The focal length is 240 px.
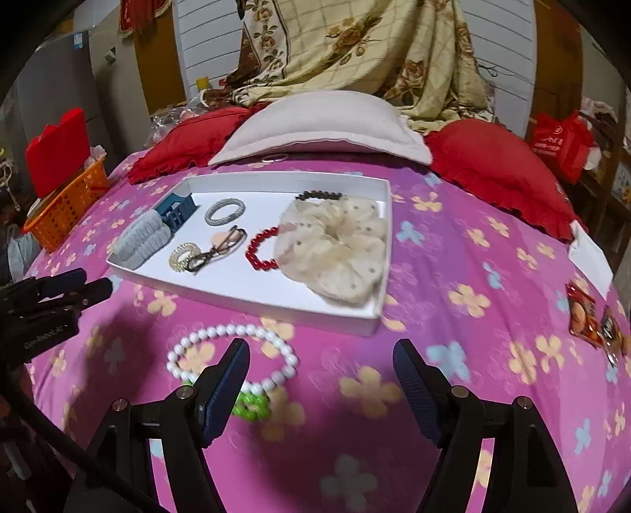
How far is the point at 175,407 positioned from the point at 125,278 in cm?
27.6

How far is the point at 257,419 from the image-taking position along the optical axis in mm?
150

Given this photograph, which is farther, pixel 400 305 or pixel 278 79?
pixel 278 79

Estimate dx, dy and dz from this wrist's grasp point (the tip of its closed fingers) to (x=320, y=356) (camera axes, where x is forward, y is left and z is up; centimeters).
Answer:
(5.3, -0.1, -2.2)

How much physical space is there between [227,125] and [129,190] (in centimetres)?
31.1

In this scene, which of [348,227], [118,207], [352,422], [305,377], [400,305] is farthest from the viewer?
[118,207]

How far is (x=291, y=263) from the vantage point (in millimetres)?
224

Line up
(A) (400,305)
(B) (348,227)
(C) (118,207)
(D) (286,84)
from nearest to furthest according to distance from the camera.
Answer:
1. (A) (400,305)
2. (B) (348,227)
3. (C) (118,207)
4. (D) (286,84)

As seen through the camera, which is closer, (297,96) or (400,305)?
(400,305)

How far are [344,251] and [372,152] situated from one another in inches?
11.33

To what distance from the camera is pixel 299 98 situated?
410 mm

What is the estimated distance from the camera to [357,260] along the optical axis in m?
0.202

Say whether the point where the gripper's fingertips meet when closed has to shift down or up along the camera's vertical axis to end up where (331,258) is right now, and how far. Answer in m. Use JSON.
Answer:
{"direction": "up", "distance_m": 0.055}

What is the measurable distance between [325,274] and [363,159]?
12.58 inches

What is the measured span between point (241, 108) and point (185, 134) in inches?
6.91

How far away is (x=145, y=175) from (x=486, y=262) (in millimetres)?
728

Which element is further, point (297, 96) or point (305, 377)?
point (297, 96)

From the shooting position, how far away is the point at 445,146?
1.222ft

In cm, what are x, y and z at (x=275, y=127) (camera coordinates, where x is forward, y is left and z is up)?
(38.7, 7.9, 28.8)

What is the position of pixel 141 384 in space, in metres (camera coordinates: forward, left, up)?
(0.165, 0.162, -0.095)

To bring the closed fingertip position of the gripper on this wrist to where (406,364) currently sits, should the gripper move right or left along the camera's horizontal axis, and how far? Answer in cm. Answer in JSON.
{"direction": "right", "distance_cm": 3.7}

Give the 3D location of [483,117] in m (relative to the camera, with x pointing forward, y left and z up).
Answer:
(0.641, -0.670, 0.659)

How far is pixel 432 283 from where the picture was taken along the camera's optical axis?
8.58 inches

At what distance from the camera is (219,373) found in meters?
0.084

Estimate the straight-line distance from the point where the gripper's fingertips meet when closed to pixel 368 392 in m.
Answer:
0.065

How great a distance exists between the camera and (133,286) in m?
0.242

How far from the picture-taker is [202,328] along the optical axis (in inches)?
8.00
